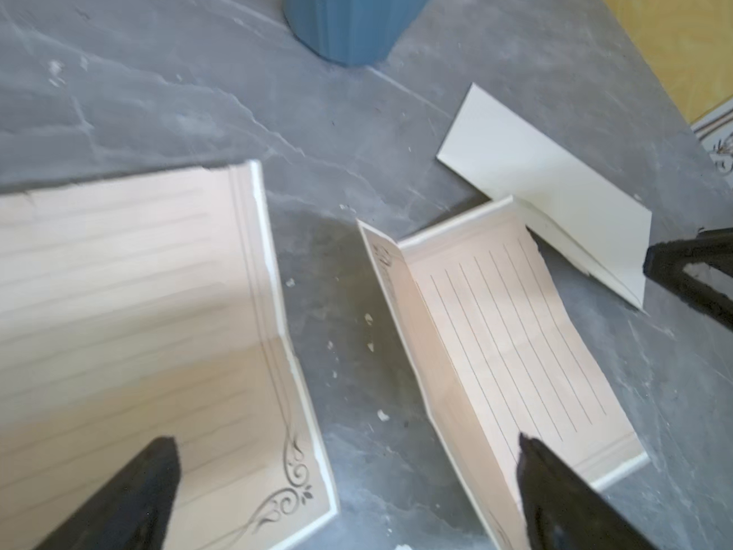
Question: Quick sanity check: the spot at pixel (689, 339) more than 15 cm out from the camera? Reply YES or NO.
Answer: YES

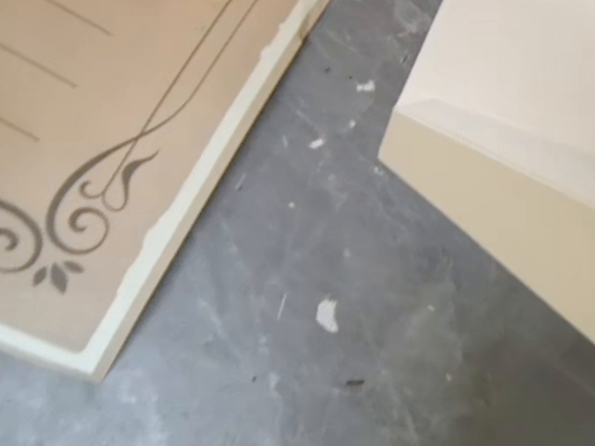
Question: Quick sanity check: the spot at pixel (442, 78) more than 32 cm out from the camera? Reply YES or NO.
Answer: NO

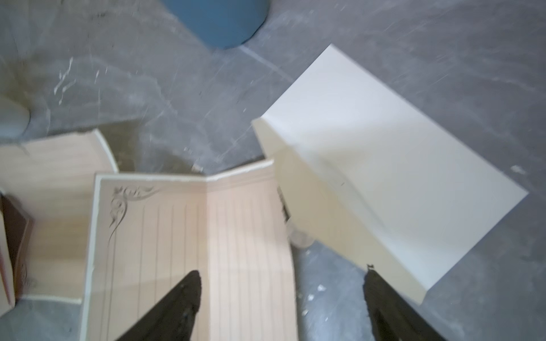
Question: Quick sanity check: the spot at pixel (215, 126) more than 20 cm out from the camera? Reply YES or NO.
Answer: YES

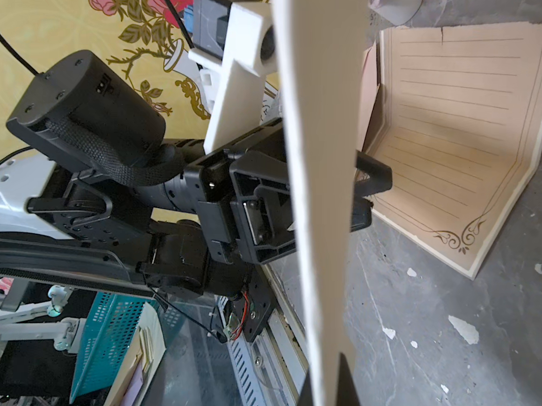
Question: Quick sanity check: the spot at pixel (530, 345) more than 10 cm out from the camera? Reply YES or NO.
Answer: YES

